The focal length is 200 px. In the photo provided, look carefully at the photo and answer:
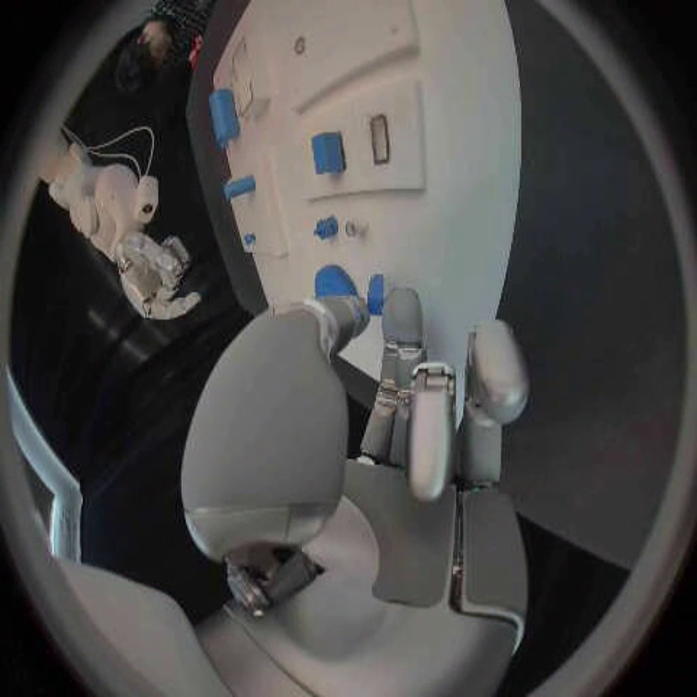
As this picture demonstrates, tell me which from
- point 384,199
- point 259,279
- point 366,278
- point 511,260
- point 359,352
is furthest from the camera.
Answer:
point 259,279

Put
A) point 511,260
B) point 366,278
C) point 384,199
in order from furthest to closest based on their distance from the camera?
point 366,278 → point 384,199 → point 511,260

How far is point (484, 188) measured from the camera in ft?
0.25

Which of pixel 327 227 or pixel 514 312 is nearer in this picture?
pixel 514 312

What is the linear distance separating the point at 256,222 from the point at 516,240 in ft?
0.96

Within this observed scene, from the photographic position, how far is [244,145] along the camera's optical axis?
192 millimetres

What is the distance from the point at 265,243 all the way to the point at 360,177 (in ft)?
0.61

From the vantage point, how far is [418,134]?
0.265 feet

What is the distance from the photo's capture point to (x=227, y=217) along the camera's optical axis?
348 millimetres

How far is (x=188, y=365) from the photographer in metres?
1.01

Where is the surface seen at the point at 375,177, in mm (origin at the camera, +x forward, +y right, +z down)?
(110, 16, -90)

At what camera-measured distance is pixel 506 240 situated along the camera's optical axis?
3.20 inches

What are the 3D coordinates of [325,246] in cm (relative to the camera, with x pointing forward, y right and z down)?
(18.5, -2.5, -8.2)

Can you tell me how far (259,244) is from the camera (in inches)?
10.28

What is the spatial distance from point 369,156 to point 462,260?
0.262 feet

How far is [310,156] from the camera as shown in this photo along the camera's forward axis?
135 mm

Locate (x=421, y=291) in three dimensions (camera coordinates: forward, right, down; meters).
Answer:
(0.137, 0.052, -0.034)

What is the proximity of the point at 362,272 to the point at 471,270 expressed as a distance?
0.09 m

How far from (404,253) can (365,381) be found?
0.463 ft

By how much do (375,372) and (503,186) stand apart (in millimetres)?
179

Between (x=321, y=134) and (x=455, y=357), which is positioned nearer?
(x=321, y=134)

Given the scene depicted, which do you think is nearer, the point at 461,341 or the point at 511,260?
the point at 511,260

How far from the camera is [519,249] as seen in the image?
78 mm
